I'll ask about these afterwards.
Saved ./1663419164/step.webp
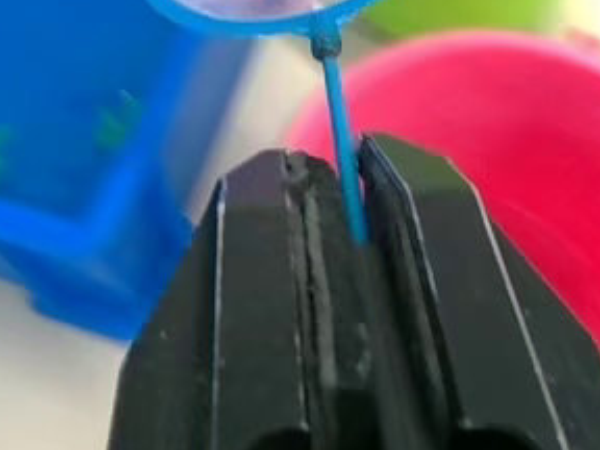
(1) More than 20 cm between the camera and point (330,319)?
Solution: No
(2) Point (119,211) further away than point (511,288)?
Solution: Yes
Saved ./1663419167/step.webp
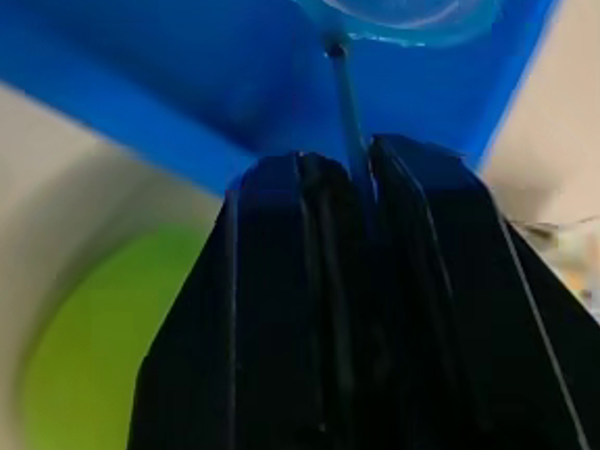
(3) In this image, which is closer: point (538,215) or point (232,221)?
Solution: Point (232,221)
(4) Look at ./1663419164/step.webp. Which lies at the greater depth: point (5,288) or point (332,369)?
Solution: Point (5,288)
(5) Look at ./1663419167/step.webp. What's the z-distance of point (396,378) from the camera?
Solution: 6.6 cm
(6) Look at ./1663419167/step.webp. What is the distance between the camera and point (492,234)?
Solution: 7.0 cm
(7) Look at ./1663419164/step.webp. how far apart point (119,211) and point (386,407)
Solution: 15.7 cm
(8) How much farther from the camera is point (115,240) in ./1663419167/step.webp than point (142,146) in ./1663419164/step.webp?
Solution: 3.8 cm
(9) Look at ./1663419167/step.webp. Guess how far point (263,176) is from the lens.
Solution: 8.1 cm
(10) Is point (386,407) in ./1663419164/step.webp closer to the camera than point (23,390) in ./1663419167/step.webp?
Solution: Yes
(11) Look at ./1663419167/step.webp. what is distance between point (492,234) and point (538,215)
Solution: 41.5 cm
